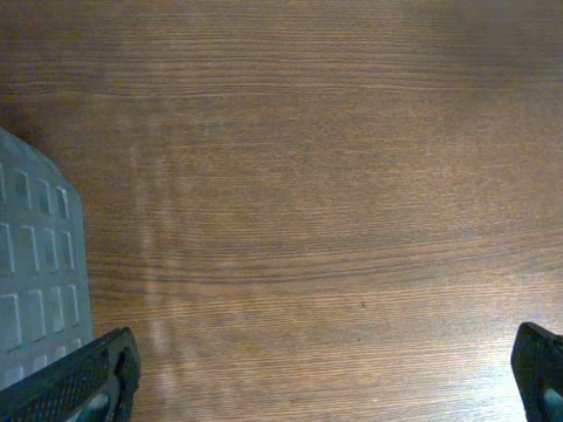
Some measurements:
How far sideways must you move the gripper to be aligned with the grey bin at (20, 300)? 0.174 m left to line up with the grey bin at (20, 300).
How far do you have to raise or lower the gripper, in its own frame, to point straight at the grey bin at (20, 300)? The gripper's vertical error to the grey bin at (20, 300), expressed in its own frame, is 0.067 m down.
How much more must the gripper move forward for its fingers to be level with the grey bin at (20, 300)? Around 0.098 m forward.
